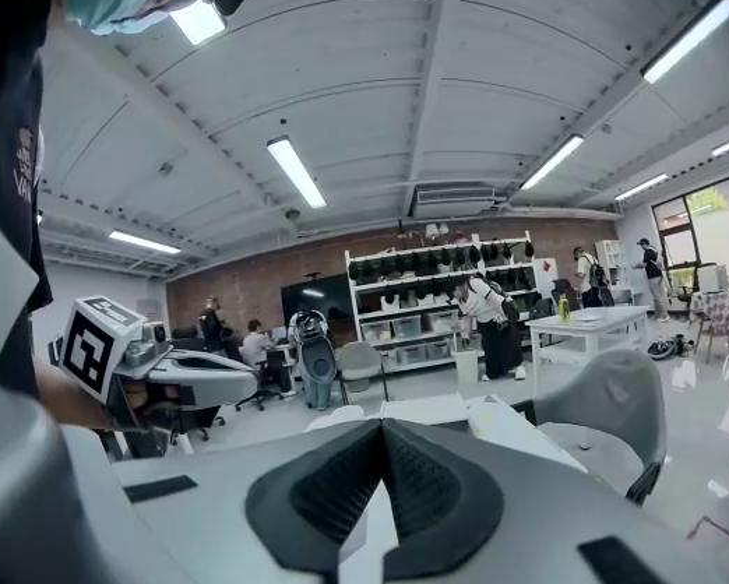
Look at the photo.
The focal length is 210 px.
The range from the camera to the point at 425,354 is 3.0 meters.
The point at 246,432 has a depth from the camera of 1.9 meters.
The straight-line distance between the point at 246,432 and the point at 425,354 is 2.6 meters.
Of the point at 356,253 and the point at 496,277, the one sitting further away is the point at 356,253.
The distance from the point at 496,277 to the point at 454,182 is 1.6 meters.
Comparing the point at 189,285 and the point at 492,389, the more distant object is the point at 189,285.
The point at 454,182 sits 3.0 meters from the camera.
